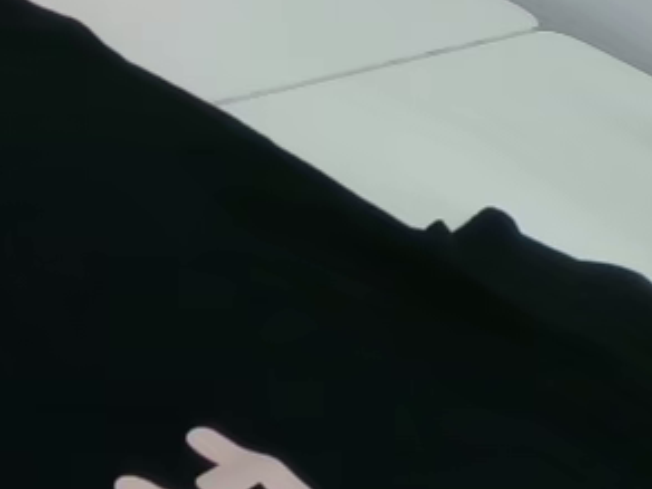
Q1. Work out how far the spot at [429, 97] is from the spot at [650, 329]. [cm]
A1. 21.8 cm

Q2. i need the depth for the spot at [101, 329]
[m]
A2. 0.419 m

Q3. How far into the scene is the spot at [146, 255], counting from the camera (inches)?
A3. 18.2 in

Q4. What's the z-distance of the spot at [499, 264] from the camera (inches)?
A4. 20.9 in

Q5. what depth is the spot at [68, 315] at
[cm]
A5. 42.0 cm

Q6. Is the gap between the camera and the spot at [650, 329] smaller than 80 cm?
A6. yes

